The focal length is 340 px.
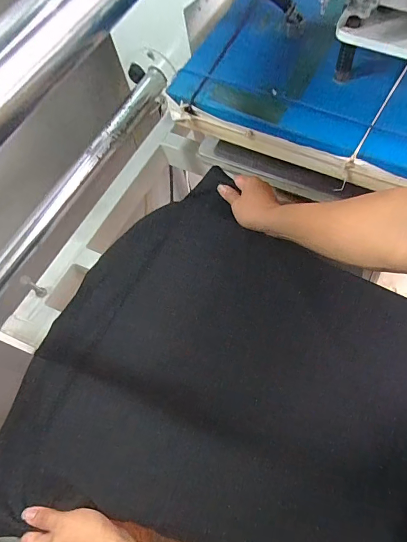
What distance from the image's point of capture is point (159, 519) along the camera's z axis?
403mm

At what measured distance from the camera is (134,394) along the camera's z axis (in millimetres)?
485

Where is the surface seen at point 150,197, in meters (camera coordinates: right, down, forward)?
(-0.148, -0.202, 1.156)

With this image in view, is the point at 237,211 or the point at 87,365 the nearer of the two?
the point at 87,365

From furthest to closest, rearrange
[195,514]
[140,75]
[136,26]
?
[140,75]
[136,26]
[195,514]

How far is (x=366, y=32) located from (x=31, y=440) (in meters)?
0.704

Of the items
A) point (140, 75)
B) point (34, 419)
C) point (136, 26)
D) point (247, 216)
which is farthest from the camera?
point (140, 75)

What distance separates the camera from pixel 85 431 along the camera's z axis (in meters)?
0.471

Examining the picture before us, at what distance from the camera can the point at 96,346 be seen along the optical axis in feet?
1.712

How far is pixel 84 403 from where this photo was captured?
19.28 inches

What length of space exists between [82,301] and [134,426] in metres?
0.220

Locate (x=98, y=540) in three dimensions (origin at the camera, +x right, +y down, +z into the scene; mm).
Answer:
(-122, 317, 368)

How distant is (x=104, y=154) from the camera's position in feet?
2.191

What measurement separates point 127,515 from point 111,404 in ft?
0.482

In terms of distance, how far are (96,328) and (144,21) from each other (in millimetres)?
511

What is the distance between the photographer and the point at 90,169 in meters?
0.651

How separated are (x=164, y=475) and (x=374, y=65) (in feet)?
2.131

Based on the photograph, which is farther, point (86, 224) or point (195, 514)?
point (86, 224)

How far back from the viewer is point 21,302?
0.721 meters

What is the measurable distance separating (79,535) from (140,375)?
20.6 centimetres

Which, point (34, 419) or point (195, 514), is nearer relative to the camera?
point (195, 514)

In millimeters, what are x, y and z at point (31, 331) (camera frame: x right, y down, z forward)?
(-319, 128, 696)

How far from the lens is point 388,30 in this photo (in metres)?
0.487
